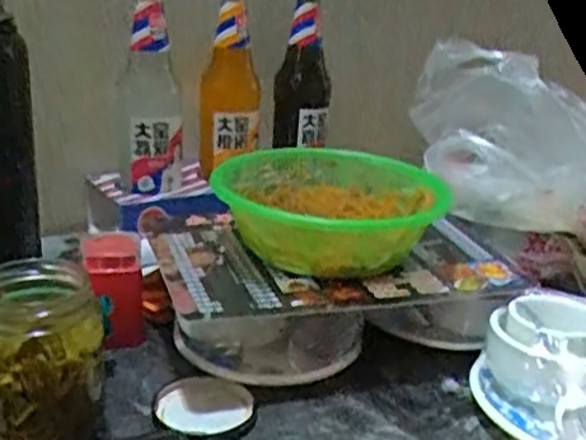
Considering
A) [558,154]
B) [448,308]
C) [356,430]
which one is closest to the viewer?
[356,430]

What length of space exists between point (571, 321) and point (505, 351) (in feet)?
0.164

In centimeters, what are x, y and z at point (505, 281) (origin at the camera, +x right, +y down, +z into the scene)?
(16.0, 4.7, 56.9)

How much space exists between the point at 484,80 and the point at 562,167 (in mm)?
103

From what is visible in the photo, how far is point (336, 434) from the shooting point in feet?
1.597

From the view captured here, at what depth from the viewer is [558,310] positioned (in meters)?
0.532

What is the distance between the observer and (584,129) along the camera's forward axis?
661 mm

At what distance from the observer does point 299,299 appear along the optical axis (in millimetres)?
529

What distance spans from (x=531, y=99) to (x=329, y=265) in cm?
24.2

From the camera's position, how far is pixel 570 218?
2.256 ft

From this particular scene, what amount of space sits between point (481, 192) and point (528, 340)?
0.200 metres

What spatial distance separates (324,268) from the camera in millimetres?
535

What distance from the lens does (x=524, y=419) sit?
0.513 metres

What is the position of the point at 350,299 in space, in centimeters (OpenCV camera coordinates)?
(4.1, 5.7, 54.2)

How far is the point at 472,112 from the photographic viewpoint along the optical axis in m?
0.692

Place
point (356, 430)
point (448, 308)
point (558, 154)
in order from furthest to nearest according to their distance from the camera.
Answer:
1. point (558, 154)
2. point (448, 308)
3. point (356, 430)

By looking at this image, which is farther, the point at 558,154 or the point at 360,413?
the point at 558,154

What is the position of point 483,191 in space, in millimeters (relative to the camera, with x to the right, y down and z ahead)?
(172, -26, 679)

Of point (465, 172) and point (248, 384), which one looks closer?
point (248, 384)

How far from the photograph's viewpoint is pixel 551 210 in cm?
68.4

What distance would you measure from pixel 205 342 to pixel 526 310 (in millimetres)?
228

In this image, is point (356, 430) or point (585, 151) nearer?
point (356, 430)

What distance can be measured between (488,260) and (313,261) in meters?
0.161
